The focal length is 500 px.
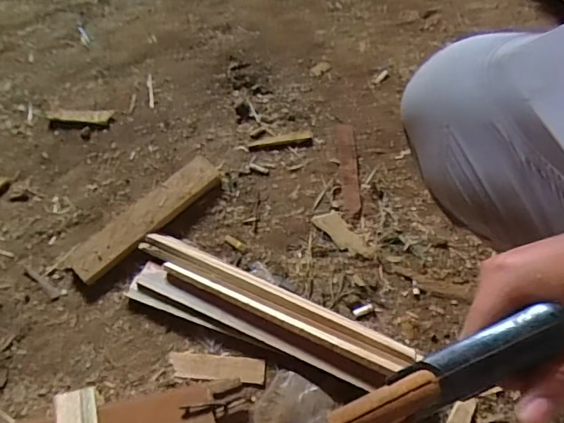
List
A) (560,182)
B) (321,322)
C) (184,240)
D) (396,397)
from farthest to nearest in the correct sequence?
(184,240)
(321,322)
(560,182)
(396,397)

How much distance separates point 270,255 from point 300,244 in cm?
4.9

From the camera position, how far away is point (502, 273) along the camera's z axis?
286 millimetres

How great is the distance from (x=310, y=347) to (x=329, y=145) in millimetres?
347

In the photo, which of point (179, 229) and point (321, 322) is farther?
point (179, 229)

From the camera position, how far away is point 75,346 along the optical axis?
66.0 centimetres

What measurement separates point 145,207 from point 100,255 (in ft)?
0.31

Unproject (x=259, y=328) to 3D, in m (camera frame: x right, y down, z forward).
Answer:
(-0.029, 0.154, 0.657)

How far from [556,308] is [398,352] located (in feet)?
1.30

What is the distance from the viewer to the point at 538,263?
28.2 centimetres

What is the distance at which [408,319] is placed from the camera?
68.8cm

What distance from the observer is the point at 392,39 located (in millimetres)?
963

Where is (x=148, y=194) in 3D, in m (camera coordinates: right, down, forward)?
(-0.205, -0.026, 0.771)

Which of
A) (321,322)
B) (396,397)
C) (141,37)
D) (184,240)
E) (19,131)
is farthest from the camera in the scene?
(141,37)

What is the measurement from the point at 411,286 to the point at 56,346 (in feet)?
1.60

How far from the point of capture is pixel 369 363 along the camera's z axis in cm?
62.0

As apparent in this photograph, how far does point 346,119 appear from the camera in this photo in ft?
2.83

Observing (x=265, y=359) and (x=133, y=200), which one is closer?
(x=265, y=359)

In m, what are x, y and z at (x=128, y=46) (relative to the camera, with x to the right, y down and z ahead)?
(-0.279, -0.301, 0.915)

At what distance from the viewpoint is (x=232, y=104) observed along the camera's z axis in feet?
2.87

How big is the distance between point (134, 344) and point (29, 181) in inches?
12.78

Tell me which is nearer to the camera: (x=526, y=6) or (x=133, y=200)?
(x=133, y=200)

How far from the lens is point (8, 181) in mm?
793
